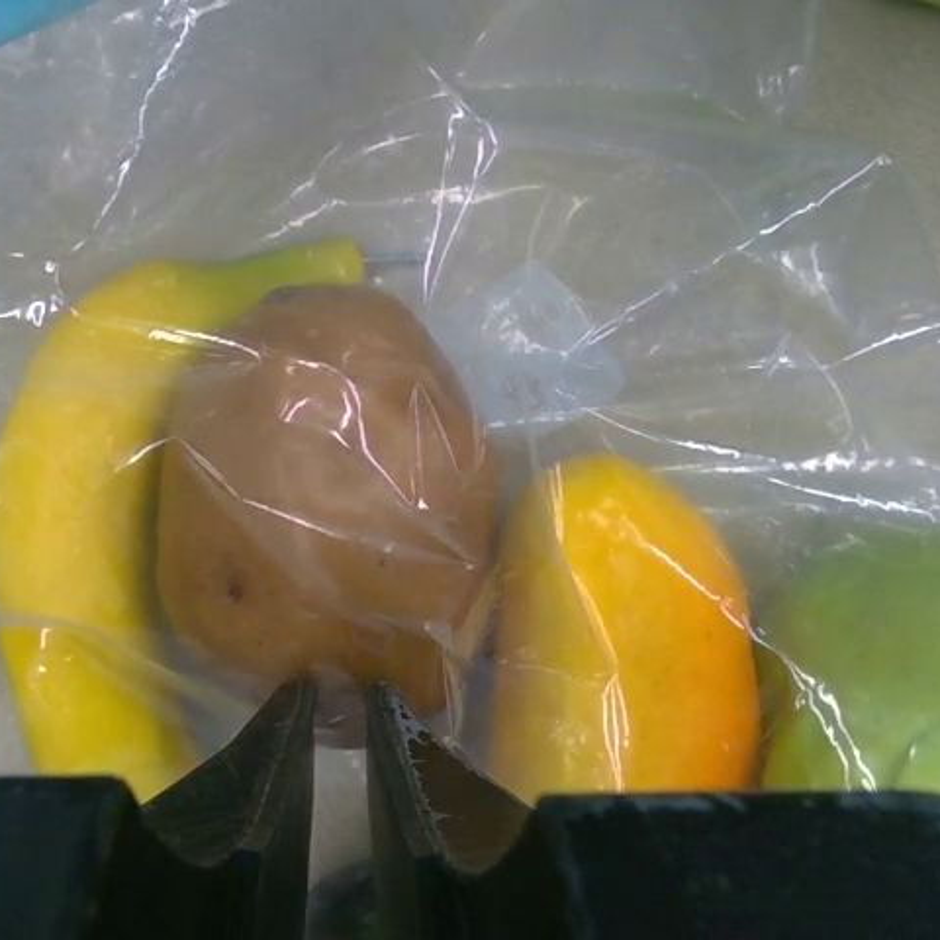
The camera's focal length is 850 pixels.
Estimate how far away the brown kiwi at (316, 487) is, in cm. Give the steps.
True size ≈ 6.2 cm
Endpoints: (163, 462), (495, 517)
Apparent size = √((495 - 163)² + (517 - 462)²) = 337 px
Distance from the camera = focal length × true size / apparent size = 850 × 6.2 / 337 = 15.6 cm
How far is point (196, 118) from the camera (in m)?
0.193
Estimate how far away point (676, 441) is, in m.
0.193
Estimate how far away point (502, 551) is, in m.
0.160
